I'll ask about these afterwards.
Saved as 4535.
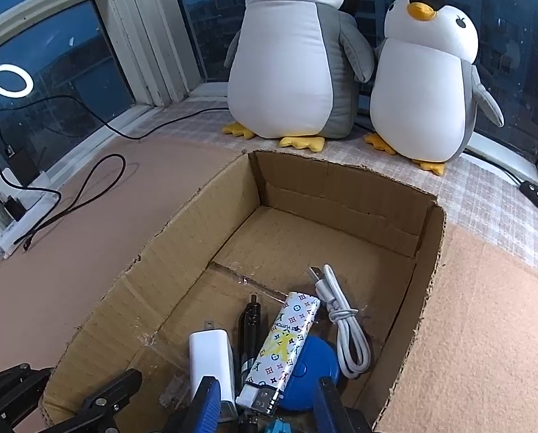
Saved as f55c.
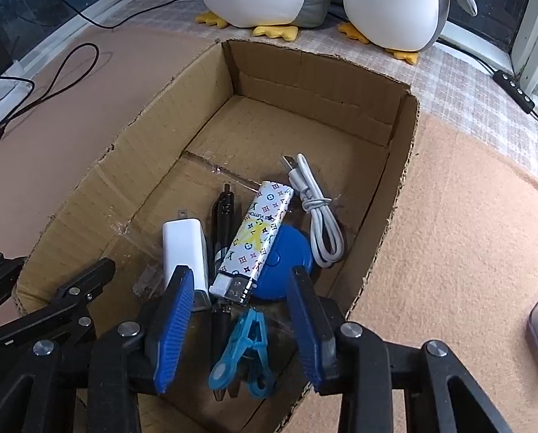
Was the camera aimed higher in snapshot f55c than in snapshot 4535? No
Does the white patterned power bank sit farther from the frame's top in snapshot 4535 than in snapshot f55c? Yes
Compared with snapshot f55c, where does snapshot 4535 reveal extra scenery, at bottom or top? Top
